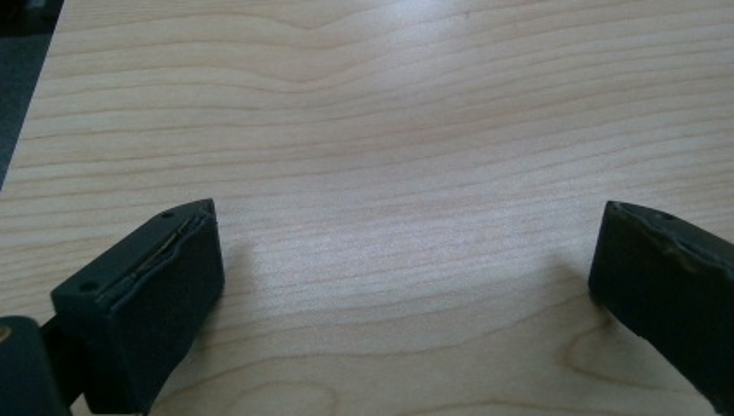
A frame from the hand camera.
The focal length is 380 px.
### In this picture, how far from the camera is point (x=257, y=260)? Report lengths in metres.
0.126 m.

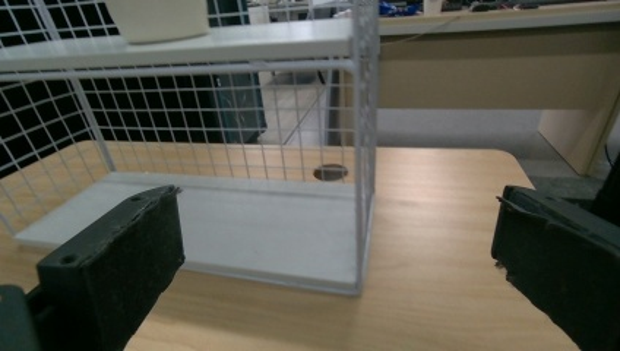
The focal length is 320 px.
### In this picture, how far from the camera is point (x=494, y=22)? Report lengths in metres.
1.347 m.

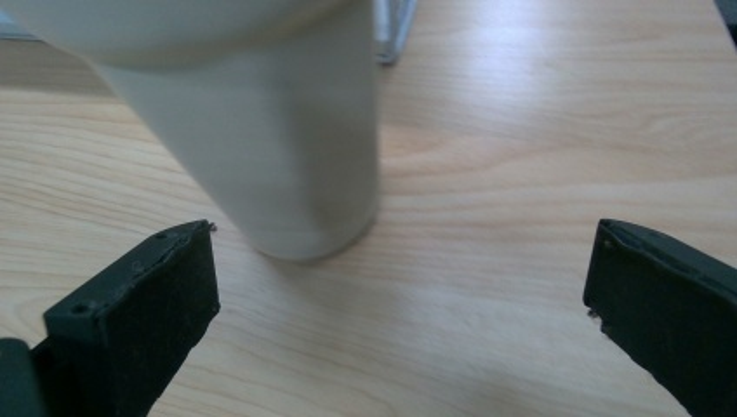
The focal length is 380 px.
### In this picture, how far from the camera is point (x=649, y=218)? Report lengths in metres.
0.180 m.

